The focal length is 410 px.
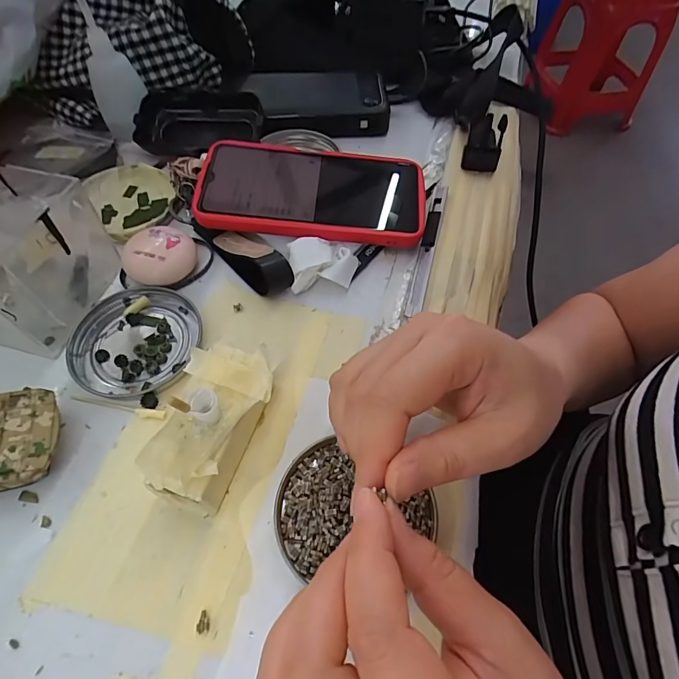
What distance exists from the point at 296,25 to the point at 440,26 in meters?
0.174

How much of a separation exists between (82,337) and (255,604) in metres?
0.193

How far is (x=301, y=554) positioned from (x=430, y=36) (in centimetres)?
56.0

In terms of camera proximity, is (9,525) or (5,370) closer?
(9,525)

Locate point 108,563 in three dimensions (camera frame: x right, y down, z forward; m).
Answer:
(-0.112, 0.108, 0.201)

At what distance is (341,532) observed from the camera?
0.201 metres

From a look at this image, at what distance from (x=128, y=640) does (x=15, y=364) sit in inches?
7.06

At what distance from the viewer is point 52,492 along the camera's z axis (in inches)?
8.63

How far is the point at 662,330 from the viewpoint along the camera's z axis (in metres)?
0.291

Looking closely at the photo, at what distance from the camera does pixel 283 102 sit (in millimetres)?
380

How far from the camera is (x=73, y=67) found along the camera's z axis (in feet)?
1.196

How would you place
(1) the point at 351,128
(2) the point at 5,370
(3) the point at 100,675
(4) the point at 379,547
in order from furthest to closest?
(1) the point at 351,128, (2) the point at 5,370, (3) the point at 100,675, (4) the point at 379,547

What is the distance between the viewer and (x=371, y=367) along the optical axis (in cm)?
18.0

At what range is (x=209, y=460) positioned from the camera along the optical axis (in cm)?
19.4

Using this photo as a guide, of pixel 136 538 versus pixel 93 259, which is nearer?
pixel 136 538

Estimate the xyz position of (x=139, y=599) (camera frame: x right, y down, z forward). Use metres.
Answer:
(-0.093, 0.121, 0.193)

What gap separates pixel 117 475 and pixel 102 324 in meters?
0.104

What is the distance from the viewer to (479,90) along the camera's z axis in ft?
1.298

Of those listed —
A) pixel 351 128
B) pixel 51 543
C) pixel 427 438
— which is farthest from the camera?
pixel 351 128

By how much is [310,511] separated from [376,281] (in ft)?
0.533

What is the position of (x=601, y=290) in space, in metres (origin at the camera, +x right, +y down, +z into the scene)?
(0.223, -0.042, 0.352)

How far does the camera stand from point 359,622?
113mm

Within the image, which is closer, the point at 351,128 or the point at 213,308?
the point at 213,308
